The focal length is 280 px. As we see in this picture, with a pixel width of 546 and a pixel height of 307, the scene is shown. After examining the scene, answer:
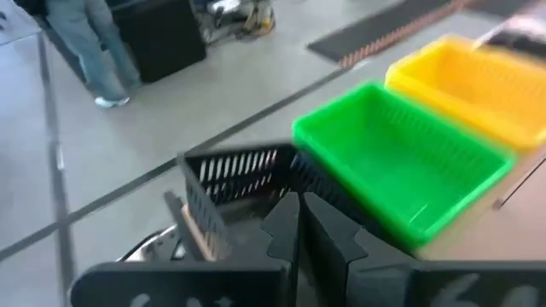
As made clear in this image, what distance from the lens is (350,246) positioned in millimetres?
64

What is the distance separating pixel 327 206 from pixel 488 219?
0.420 m

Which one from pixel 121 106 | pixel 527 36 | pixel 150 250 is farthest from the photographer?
pixel 121 106

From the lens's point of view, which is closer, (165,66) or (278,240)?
(278,240)

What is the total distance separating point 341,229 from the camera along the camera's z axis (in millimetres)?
73

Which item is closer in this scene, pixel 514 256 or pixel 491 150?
pixel 491 150

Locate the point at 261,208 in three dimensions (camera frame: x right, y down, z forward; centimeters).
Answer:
(-1.5, 5.6, 29.7)

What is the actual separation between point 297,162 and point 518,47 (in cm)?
64.5

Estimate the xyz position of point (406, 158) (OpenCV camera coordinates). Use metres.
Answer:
(0.150, 0.002, 0.314)

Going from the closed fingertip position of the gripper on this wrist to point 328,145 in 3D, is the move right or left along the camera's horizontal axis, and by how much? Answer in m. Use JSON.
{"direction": "right", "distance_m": 0.051}

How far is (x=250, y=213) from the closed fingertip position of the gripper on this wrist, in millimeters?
193

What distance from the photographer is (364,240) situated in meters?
0.067

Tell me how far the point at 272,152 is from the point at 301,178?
4.0 centimetres

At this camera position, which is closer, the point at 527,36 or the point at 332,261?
the point at 332,261

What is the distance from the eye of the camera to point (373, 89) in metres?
0.306

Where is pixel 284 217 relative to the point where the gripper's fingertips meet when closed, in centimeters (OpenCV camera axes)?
(-0.7, -0.1, -2.8)

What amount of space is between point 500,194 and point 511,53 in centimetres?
50.4

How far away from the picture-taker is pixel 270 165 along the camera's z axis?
11.39 inches

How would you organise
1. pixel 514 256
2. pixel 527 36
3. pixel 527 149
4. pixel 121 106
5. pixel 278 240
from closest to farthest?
pixel 278 240, pixel 527 149, pixel 514 256, pixel 527 36, pixel 121 106

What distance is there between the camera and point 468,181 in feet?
0.879

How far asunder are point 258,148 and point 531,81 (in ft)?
0.979

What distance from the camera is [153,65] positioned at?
237.5 cm

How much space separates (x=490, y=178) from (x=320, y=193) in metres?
0.137

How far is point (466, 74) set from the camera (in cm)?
33.4

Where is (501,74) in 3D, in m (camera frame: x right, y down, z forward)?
(0.255, -0.092, 0.308)

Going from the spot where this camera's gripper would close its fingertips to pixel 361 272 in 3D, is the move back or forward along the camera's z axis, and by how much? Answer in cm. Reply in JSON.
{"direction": "back", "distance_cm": 5.8}

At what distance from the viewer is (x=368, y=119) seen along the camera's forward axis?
0.331 metres
